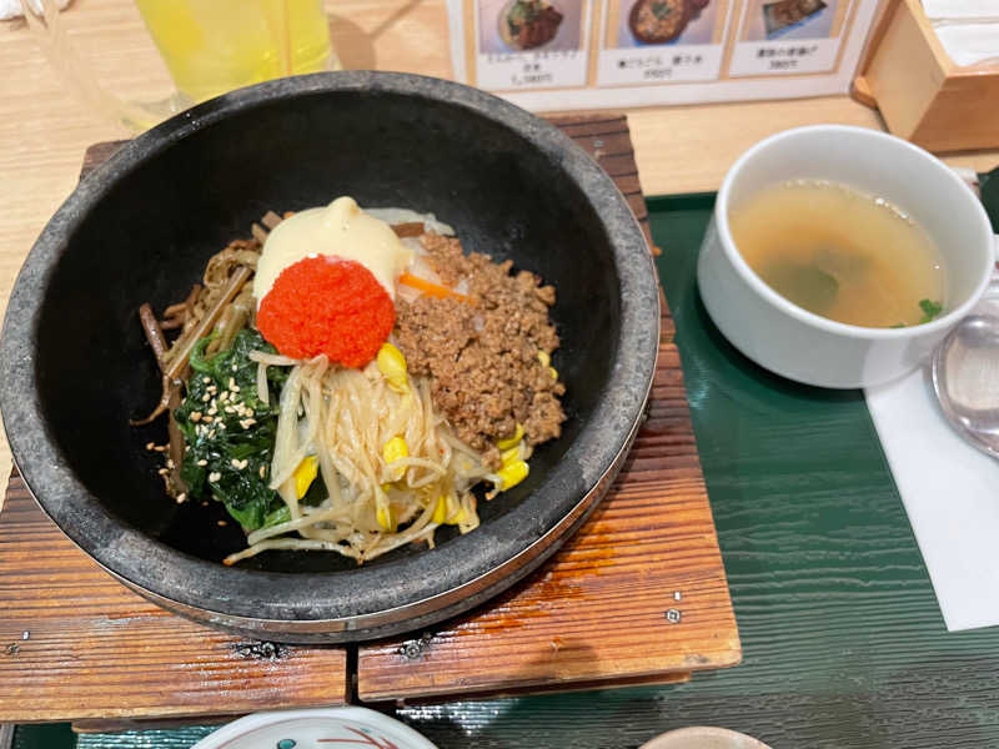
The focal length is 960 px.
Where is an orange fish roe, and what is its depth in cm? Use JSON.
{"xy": [327, 311], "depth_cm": 26.6}
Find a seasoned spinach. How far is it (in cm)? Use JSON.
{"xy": [231, 431], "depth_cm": 27.0}
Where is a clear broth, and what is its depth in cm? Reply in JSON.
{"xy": [841, 252], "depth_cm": 31.8}
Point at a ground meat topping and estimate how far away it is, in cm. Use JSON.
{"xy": [483, 348], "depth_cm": 27.8}
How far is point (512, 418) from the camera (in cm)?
27.5
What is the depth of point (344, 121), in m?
0.300
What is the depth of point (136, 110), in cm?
36.7
